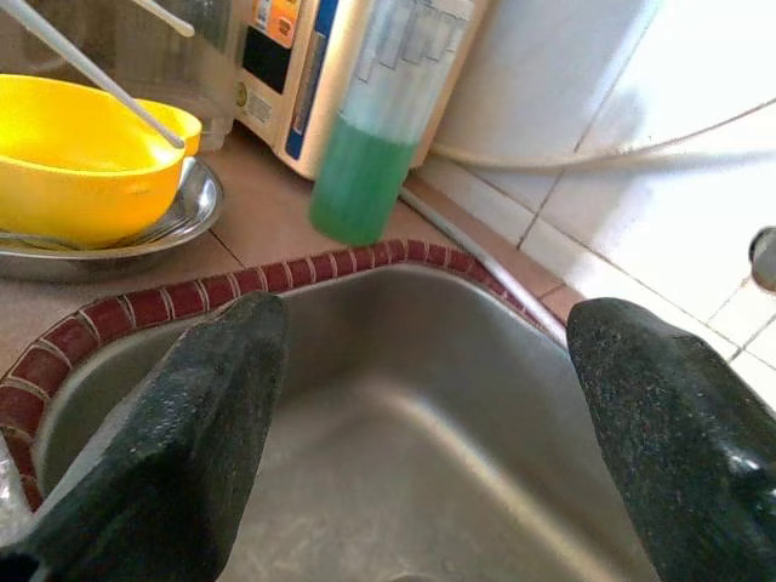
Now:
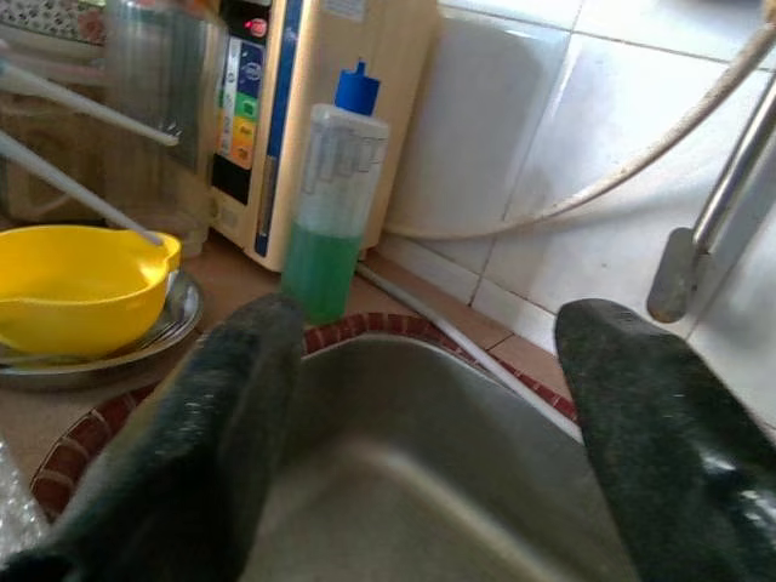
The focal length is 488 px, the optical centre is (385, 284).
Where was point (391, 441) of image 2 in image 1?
[412, 385]
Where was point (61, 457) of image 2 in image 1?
[36, 363]
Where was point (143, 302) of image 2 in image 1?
[149, 185]
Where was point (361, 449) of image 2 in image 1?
[380, 389]
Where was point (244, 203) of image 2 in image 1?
[279, 90]
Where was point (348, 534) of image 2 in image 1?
[358, 478]
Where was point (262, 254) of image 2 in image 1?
[294, 155]
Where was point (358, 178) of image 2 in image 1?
[426, 68]
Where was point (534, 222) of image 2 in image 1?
[616, 156]
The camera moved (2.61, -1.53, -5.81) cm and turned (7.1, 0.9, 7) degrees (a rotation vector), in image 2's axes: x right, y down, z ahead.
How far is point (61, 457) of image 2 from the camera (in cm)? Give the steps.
Match in image 1: (36, 363)
Lens distortion: small
Corrected for the turn = (36, 363) rotated by (-7.1, -0.9, -7) degrees = (29, 473)
Disparity in x = 29 - 61 = -32 px
Pixels from centre = 29 - 385 = -356 px
Depth = (focal length · move right - pixels from centre · move ahead) / disparity = (488 · 2.61 - (-356) · (-5.81)) / (-32) = (1273.68 - 2068.36) / (-32) = -794.68 / (-32) = 24.8 cm
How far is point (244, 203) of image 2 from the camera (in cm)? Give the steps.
Match in image 1: (279, 90)
Lens distortion: small
Corrected for the turn = (279, 90) rotated by (-7.1, -0.9, -7) degrees = (257, 170)
Disparity in y = 170 - 203 = -33 px
Pixels from centre = 170 - 284 = -114 px
Depth = (focal length · move down - pixels from centre · move ahead) / disparity = (488 · (-1.53) - (-114) · (-5.81)) / (-33) = (-746.64 - 662.34) / (-33) = -1408.98 / (-33) = 42.7 cm
